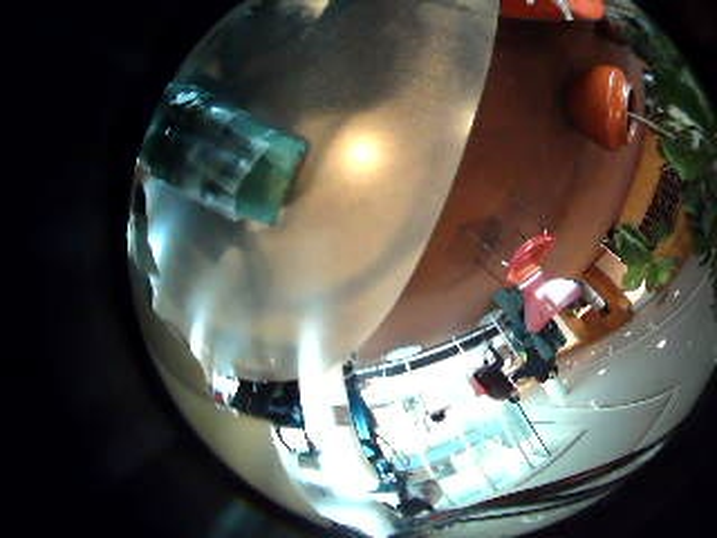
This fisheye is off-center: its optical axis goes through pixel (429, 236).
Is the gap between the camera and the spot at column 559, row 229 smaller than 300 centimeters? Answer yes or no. Yes
